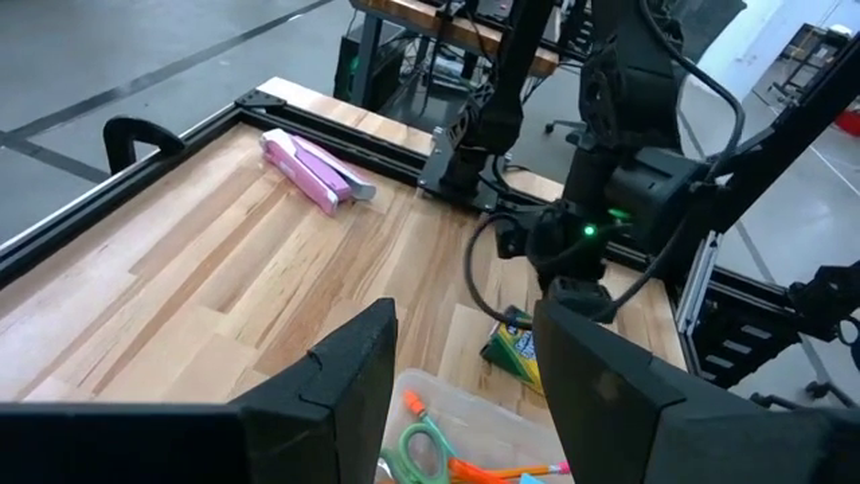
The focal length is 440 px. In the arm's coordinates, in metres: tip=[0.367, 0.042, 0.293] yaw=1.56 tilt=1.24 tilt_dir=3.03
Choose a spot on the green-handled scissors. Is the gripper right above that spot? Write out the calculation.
Green-handled scissors: pixel (401, 459)
Where the gripper would land: below the picture
Gap right in the picture ≈ 0.042 m
Gap up in the picture ≈ 0.101 m
Picture right, in the arm's axes = (cos(yaw), sin(yaw)) = (cos(1.56), sin(1.56)) = (0.011, 1.000)
Picture up, in the arm's axes = (-sin(yaw), cos(yaw)) = (-1.000, 0.011)
Move = gap right * picture right + gap up * picture up = 0.042 * (0.011, 1.000) + 0.101 * (-1.000, 0.011) = (-0.101, 0.043) m
Goal = tip + move = (0.367, 0.042) + (-0.101, 0.043) = (0.266, 0.085) m
Distance to move = sqrt((-0.101)^2 + 0.043^2) = 0.110 m
Lined up (within 0.02 m)? 0.110 >= 0.02, so no
